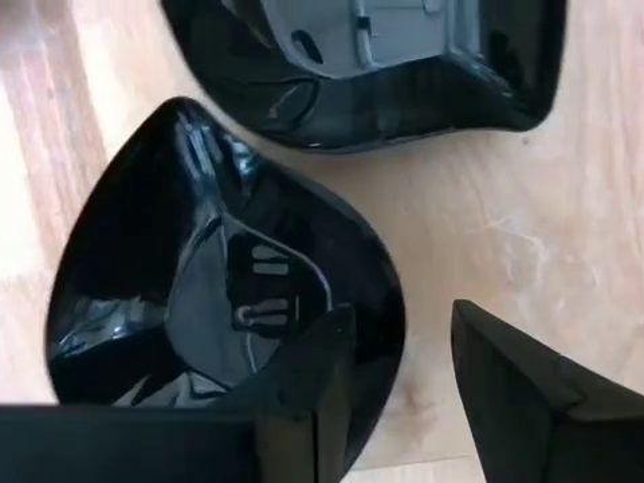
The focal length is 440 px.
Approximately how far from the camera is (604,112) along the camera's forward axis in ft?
0.354

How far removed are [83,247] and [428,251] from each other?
0.091 meters

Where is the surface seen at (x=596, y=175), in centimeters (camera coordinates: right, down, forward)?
(7.2, -1.8, 11.0)

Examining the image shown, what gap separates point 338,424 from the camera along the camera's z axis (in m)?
0.079

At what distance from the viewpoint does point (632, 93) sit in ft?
0.348

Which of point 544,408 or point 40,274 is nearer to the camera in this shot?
point 544,408

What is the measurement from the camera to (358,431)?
114 mm

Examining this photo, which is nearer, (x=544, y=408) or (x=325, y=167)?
(x=544, y=408)

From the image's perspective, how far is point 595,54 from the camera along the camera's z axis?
107 millimetres

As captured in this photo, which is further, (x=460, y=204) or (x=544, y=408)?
(x=460, y=204)

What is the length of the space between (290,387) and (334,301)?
0.048 metres

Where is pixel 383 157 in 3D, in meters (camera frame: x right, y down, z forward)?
(0.017, -0.023, 0.120)

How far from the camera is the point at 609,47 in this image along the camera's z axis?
4.18 inches

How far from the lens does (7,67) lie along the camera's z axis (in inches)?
5.45

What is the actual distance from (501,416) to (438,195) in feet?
0.202

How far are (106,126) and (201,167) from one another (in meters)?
0.043

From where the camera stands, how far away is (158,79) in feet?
0.426

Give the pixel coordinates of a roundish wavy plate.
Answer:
(195,295)
